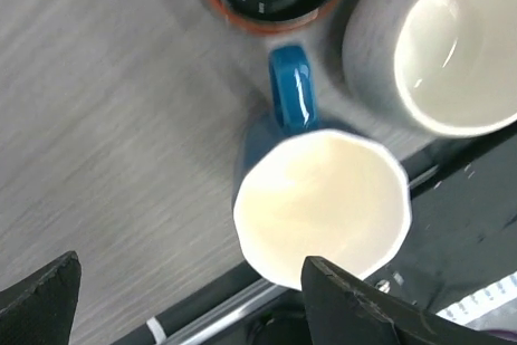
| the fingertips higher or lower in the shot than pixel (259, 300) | higher |
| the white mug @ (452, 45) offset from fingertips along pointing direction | 16.6 centimetres |
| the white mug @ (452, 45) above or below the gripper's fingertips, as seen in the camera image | above |
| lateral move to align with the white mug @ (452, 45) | right by 15.9 centimetres |
